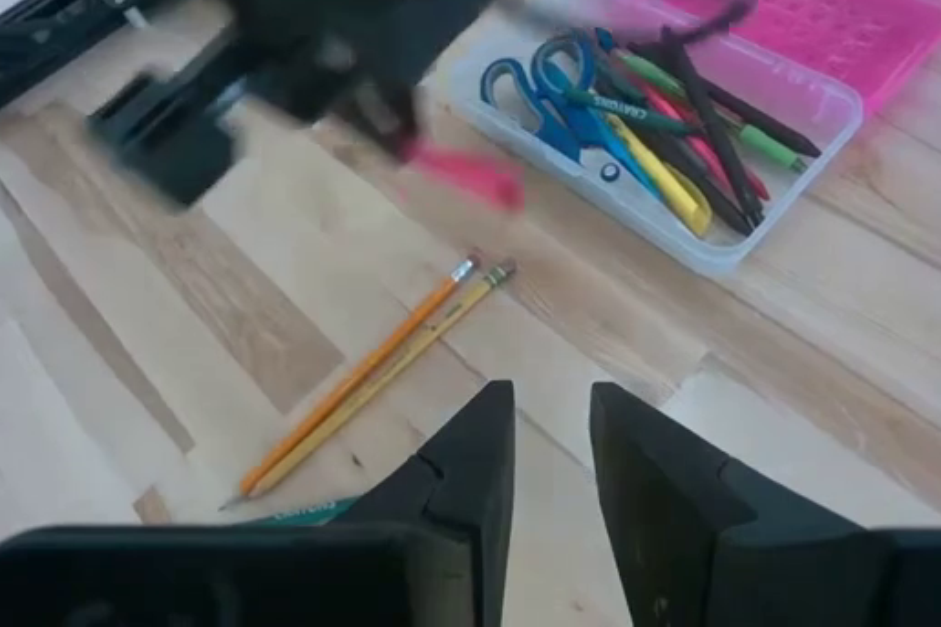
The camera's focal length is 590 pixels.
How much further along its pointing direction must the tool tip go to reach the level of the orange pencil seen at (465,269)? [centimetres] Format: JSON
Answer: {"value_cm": 23.8}
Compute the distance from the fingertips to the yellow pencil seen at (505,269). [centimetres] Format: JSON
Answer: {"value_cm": 24.1}
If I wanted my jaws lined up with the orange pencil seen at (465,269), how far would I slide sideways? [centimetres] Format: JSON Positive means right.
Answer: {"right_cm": -2.9}
